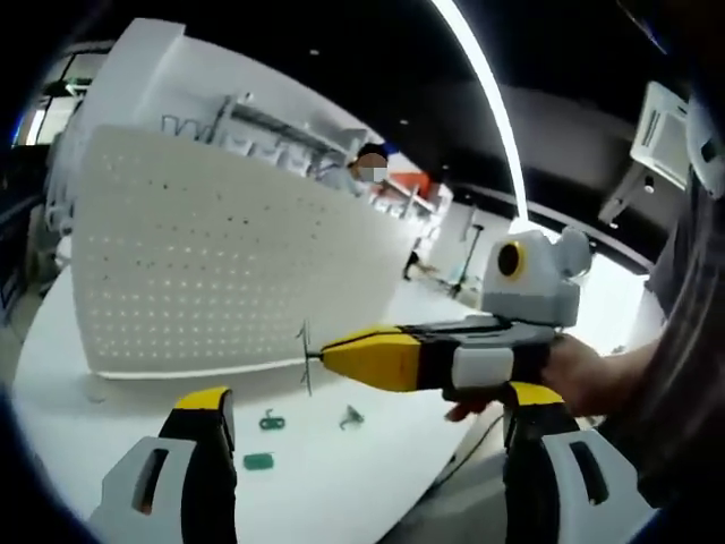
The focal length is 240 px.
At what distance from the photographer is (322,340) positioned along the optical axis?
543 mm

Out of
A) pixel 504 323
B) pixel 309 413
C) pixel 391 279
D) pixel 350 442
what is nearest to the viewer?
pixel 504 323

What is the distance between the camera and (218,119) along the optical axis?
5.372 ft

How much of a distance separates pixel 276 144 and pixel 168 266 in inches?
107.46

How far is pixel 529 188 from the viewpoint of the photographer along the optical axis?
3364mm

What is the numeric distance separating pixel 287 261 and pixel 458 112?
304.3 centimetres

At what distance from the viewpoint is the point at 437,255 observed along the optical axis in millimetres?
5220

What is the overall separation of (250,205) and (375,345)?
0.956ft

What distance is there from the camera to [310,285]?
0.450 m

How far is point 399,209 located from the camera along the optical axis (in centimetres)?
394.4

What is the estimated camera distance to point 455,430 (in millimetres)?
436

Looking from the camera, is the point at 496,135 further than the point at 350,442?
Yes

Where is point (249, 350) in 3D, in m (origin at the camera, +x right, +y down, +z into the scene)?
(-0.219, 0.139, 0.403)

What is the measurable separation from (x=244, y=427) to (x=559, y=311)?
16.14 inches

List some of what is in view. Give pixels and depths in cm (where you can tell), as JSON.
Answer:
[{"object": "smooth white desk", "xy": [329, 487]}, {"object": "thin wire hook", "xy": [304, 356]}, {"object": "white board", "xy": [215, 266], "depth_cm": 30.2}]

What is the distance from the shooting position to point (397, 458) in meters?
0.328

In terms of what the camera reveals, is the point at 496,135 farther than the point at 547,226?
No

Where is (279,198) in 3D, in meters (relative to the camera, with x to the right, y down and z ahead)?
(-0.131, -0.118, 0.334)
